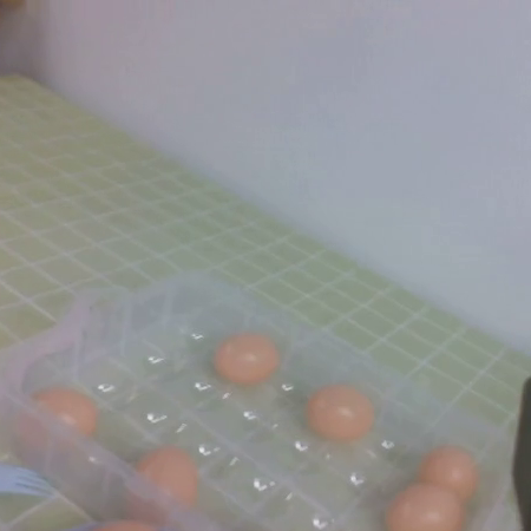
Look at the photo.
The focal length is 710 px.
How far off is the glossy egg at (246,360) from whoever took this picture?
=> 22.8 inches.
What's the glossy egg at (246,360)'s width?
=> 2.1 inches.
